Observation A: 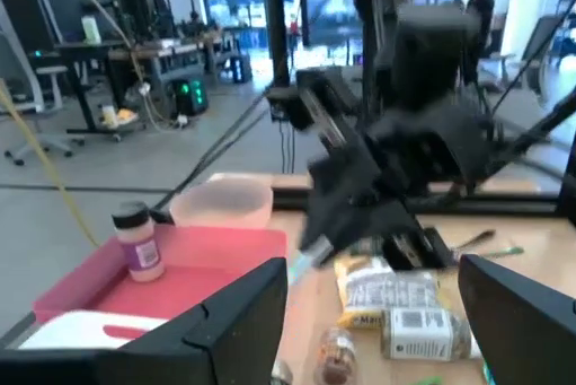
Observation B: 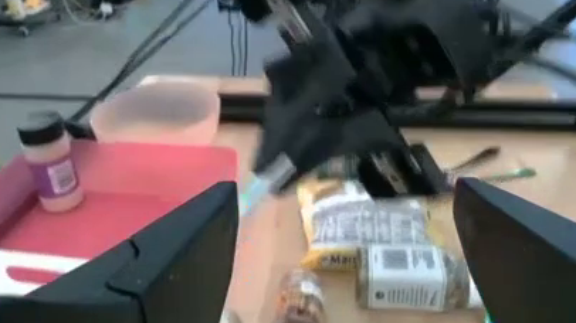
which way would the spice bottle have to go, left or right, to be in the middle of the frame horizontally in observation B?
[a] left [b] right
[a]

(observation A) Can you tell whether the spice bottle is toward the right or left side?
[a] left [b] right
[b]

